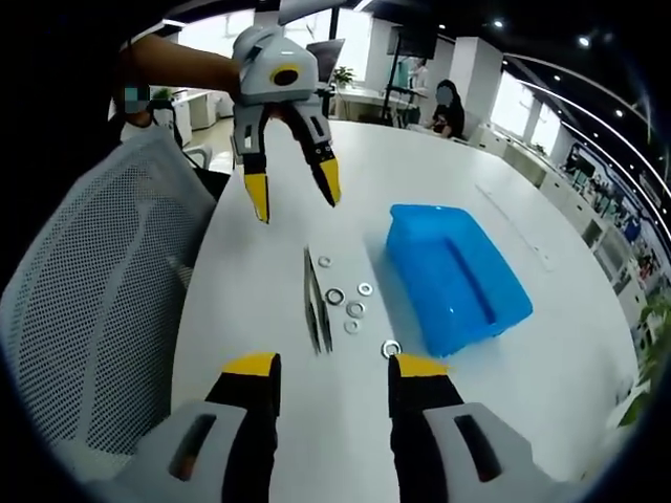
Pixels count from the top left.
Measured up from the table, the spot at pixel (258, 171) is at 9 cm.
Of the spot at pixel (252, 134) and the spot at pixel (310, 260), the spot at pixel (310, 260) is lower.
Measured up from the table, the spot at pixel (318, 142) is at 11 cm.
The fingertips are 5 cm off the table.
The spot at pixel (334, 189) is 7 cm above the table.
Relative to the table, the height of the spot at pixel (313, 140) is 11 cm.
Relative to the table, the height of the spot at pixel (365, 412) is 0 cm.
